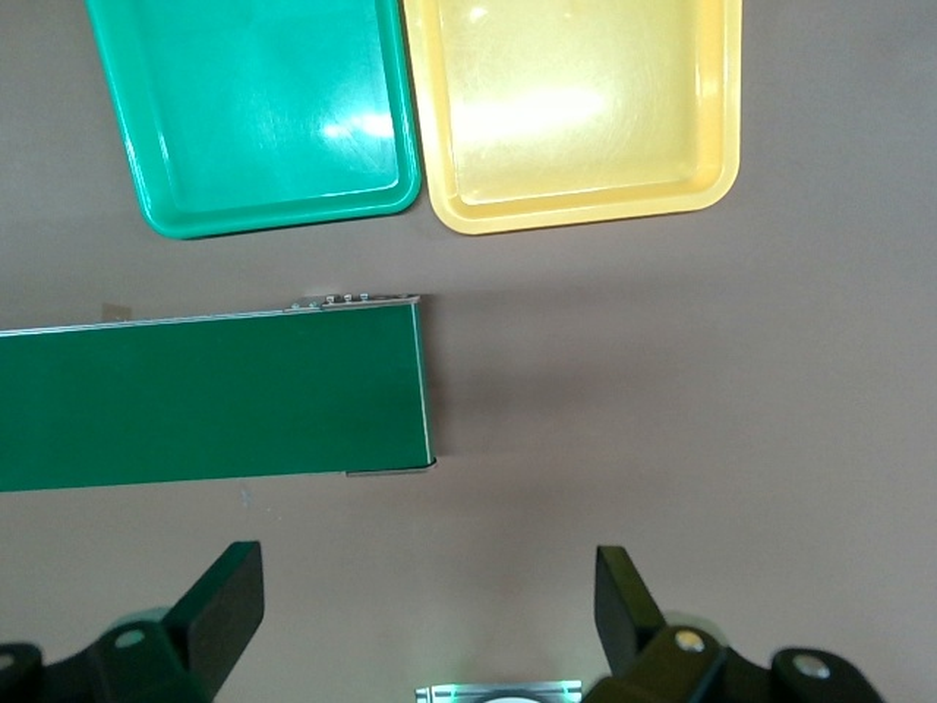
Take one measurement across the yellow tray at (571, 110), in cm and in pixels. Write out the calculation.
True size ~ 26.9 cm
Edges: (419, 117), (738, 117)
Apparent size = 738 - 419 = 319 px
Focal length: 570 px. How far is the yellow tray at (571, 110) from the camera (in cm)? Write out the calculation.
Distance = focal length * true size / apparent size = 570 * 26.9 / 319 = 48.1 cm
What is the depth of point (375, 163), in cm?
51.0
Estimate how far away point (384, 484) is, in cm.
60.0
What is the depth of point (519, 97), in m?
0.492
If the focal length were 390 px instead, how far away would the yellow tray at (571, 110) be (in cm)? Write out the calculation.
Distance = focal length * true size / apparent size = 390 * 26.9 / 319 = 32.9 cm
